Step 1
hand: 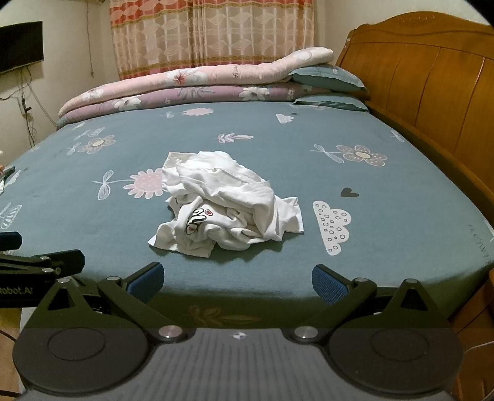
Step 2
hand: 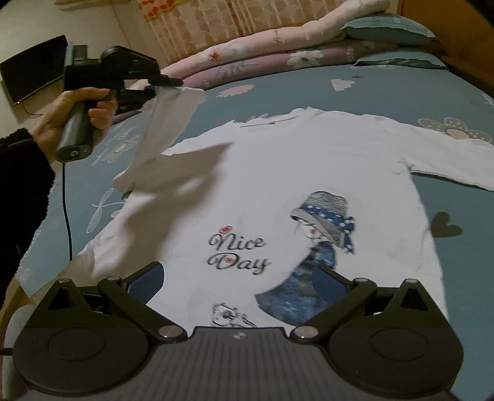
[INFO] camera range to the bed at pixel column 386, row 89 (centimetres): 44.7
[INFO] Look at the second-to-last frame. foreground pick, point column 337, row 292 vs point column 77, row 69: point column 337, row 292
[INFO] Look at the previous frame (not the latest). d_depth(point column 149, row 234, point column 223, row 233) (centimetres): 5.7
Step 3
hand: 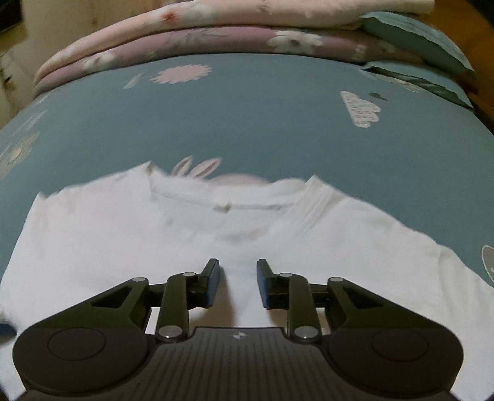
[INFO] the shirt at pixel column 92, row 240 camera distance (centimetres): 18.8
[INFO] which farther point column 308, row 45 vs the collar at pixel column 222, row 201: point column 308, row 45
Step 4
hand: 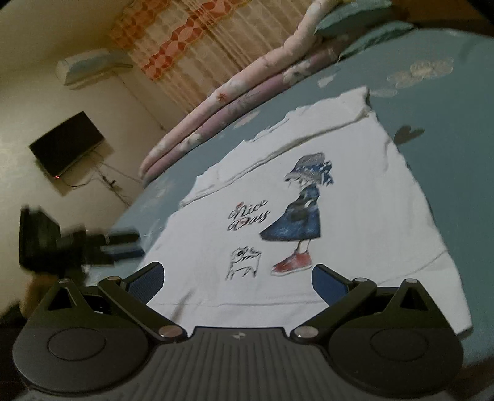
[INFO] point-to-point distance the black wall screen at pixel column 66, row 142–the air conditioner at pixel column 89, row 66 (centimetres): 111.5
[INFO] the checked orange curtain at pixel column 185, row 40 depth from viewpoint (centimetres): 212.8
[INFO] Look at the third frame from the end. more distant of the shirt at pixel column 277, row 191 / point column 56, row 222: point column 56, row 222
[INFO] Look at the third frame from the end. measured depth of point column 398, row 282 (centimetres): 15.5
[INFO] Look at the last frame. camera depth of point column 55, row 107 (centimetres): 165.1
